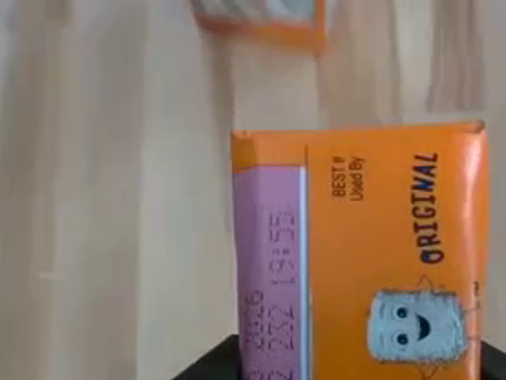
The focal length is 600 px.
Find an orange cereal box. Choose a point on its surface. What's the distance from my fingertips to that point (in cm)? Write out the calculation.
Where the fingertips would meet: pixel (368, 368), depth ≈ 10.9 cm
Orange cereal box: pixel (362, 198), depth ≈ 9.0 cm
Forward = object depth - fingertip depth = 9.0 - 10.9 = -1.9 cm
Right of the fingertips ≈ -0.3 cm
Down from the fingertips ≈ -2.9 cm
Total distance = √(forward² + right² + down²) = √((-1.9)² + (-0.3)² + (-2.9)²) = 3.5 cm
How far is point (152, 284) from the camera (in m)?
0.29
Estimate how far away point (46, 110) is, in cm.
31.5
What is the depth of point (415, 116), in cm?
30.4
